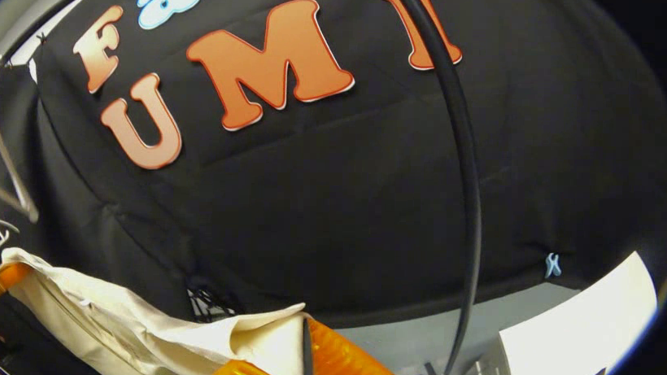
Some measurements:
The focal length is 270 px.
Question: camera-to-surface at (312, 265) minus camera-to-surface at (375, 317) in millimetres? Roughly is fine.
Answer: Estimated -144 millimetres.

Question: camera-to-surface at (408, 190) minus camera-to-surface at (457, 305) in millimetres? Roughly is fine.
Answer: Estimated -239 millimetres.

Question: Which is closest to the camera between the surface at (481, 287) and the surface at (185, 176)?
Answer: The surface at (185, 176) is the nearer one.

